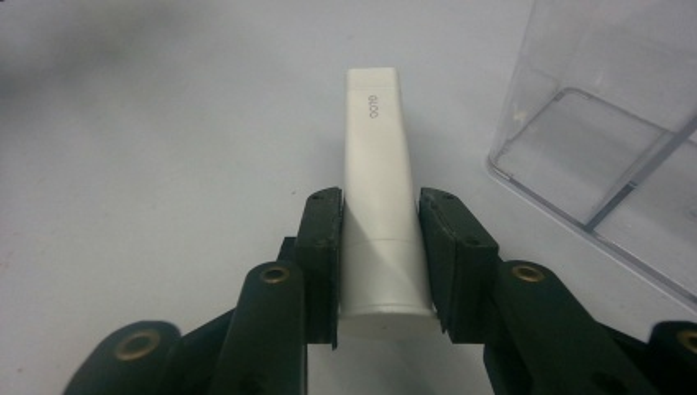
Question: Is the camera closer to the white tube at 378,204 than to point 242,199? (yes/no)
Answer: yes

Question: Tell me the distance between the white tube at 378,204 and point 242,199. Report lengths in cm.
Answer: About 8.2 centimeters apart.

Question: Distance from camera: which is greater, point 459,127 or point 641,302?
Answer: Point 459,127 lies farther out.

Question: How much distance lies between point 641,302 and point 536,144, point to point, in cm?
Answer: It comes to 6.4 centimeters.

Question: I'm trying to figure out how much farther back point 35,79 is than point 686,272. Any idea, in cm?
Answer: Something like 10.7 centimeters.

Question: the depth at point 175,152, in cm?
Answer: Around 16.8 centimeters.

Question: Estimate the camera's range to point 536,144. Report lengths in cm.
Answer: I'd say 14.0 centimeters.

